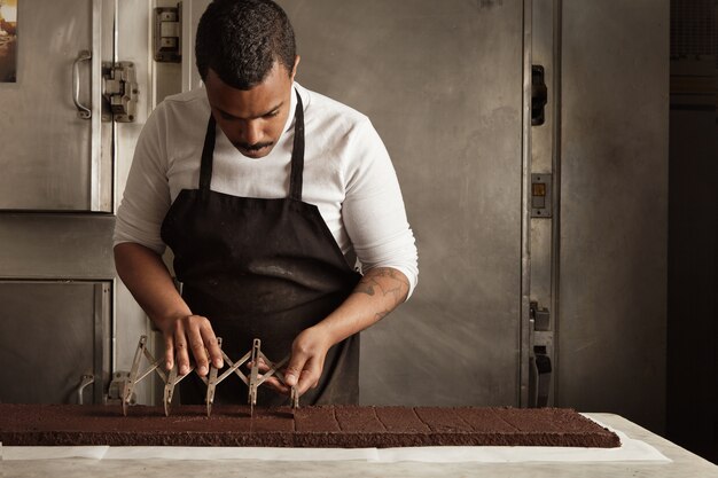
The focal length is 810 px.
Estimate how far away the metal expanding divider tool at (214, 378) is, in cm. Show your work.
Edge pixels: (121, 387), (297, 391)
True span parallel to the image plane ≈ 36.1 cm
Apparent span = √((297 - 121)² + (391 - 387)²) = 176 px
Distance = focal length · true span / apparent span = 810 · 36.1 / 176 = 166.1 cm
